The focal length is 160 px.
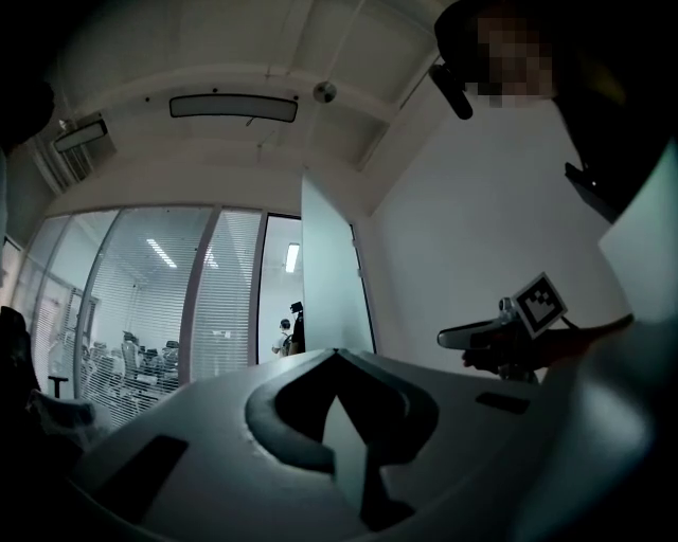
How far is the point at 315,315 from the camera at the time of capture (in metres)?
0.605

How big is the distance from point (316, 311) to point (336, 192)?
158.7cm

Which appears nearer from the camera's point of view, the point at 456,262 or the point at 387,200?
the point at 456,262

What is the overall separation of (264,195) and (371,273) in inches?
50.77

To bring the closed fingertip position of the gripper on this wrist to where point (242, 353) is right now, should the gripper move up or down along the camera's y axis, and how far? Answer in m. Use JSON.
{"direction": "down", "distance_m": 0.476}

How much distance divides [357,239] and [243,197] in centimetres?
119.5

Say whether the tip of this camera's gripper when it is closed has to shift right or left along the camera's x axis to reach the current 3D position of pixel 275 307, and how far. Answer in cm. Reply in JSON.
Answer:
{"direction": "left", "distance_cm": 44.4}

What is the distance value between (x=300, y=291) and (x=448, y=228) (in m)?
1.136

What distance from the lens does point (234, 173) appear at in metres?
1.421

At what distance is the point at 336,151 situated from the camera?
209.6 cm

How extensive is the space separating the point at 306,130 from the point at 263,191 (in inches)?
46.61

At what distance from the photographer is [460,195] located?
2.671ft

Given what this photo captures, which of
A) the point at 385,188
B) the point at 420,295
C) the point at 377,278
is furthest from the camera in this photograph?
the point at 385,188

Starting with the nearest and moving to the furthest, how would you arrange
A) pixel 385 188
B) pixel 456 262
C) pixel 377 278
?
pixel 456 262
pixel 377 278
pixel 385 188

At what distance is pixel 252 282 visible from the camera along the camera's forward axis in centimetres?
106.0

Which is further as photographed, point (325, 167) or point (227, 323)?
point (325, 167)

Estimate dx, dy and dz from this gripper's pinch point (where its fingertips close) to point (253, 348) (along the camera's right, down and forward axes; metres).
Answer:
(-0.540, 0.448, 0.778)

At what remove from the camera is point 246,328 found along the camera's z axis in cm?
93.3

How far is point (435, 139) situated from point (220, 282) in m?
1.958

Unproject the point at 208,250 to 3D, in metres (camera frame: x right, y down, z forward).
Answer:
(-1.005, -0.153, 1.041)

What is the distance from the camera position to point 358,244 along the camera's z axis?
1.540m

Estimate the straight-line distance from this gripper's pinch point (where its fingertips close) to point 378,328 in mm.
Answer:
1243

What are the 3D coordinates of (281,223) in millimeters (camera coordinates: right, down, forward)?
(-512, -420, 1378)

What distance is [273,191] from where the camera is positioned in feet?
4.856

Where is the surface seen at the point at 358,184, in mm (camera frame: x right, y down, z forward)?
(283, -1159, 2009)

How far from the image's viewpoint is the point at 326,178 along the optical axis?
6.036 feet
